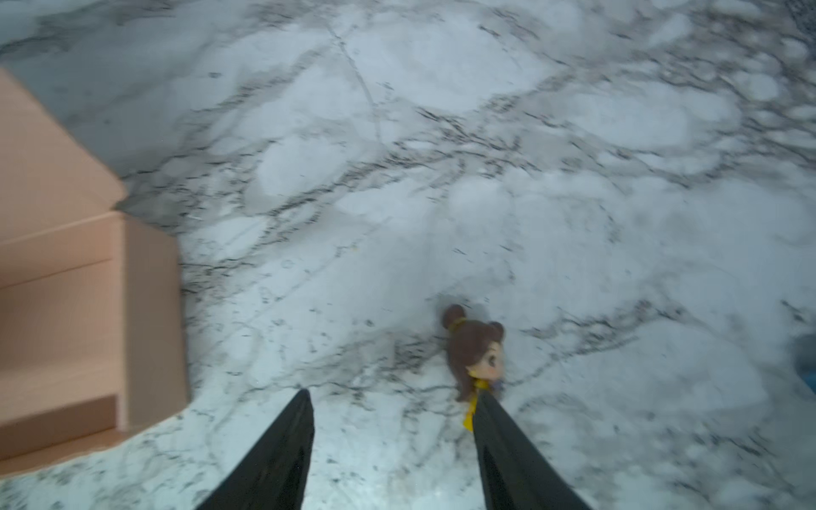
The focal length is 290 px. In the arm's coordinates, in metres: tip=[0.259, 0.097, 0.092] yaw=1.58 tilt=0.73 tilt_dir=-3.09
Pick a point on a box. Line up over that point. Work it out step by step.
Box: pixel (66, 309)
Where the gripper would land: (403, 373)
Offset right in the image: about -0.227 m
Offset up in the image: about 0.035 m
Image right, in the arm's axes = (cos(yaw), sin(yaw)) = (cos(1.58), sin(1.58)) = (-0.009, 1.000)
Image up, in the arm's axes = (-sin(yaw), cos(yaw)) = (-1.000, -0.009)
Move = offset right * image right + offset up * image up = -0.227 * (-0.009, 1.000) + 0.035 * (-1.000, -0.009) = (-0.033, -0.227) m
New position = tip + move = (0.259, 0.097) + (-0.033, -0.227) = (0.226, -0.130) m
Length of the move = sqrt((-0.033)^2 + (-0.227)^2) = 0.229 m
Lined up before the move (within 0.02 m)? 0.229 >= 0.02, so no
